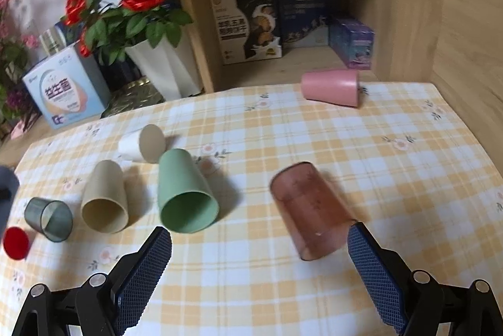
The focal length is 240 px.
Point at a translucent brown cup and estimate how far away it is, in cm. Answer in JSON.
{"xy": [316, 219], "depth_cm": 21.6}
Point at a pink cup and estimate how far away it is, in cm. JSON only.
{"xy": [334, 87], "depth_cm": 40.1}
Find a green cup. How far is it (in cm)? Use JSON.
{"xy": [186, 202], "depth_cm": 31.9}
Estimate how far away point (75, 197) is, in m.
0.359
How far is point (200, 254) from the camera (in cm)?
27.3
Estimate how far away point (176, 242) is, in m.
0.286
